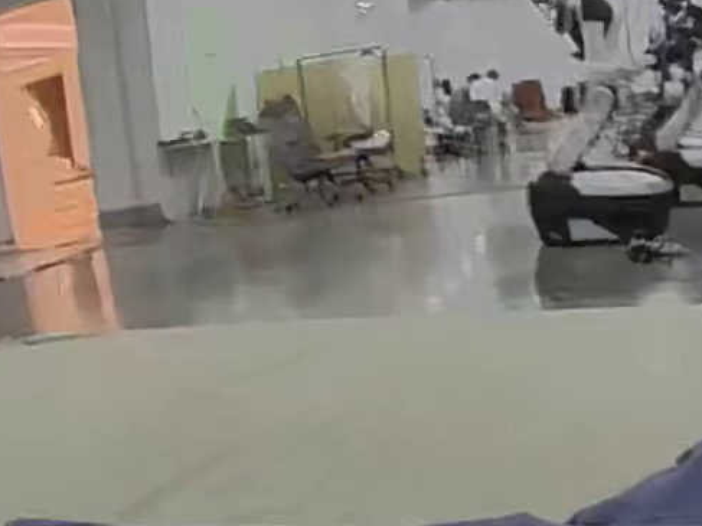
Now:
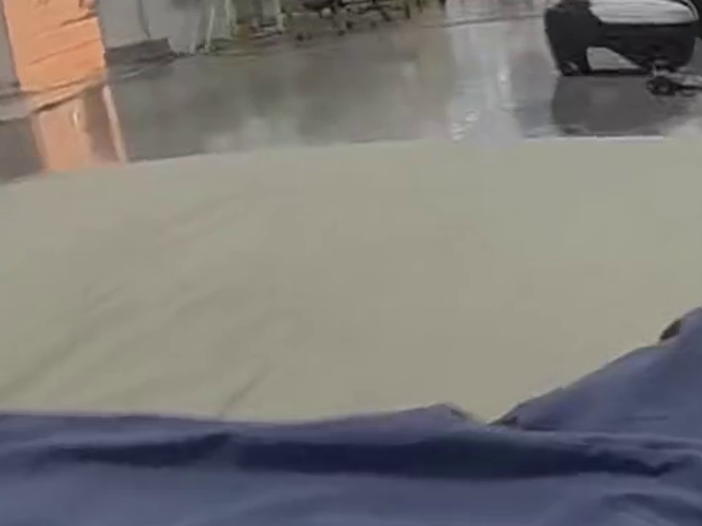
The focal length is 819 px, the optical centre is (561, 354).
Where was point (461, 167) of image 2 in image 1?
[488, 337]
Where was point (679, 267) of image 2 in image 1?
[682, 412]
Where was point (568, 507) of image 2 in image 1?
out of view
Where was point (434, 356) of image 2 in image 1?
[499, 484]
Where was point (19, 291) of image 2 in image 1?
[113, 433]
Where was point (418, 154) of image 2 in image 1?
[447, 325]
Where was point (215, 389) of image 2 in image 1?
[324, 511]
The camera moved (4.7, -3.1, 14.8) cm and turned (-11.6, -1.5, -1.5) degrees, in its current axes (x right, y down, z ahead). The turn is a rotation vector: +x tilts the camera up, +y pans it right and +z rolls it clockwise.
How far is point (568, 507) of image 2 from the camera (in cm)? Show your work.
In image 1: out of view, so can't triangulate
Depth ≈ 36.7 cm
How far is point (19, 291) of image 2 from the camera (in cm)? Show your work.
In image 1: (113, 433)
Lens distortion: too large to triangulate
Depth ≈ 65.6 cm
